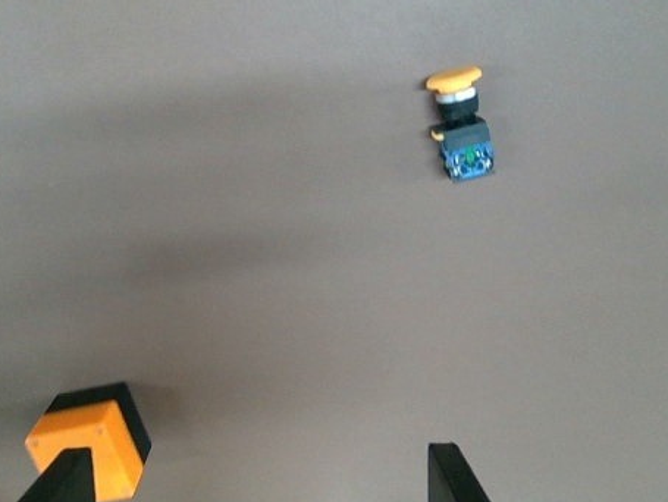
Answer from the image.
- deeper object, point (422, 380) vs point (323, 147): Point (422, 380)
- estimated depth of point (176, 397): 519 mm
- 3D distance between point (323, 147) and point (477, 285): 176 mm
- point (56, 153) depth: 436 mm
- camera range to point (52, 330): 490 mm
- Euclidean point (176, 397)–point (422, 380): 226 mm
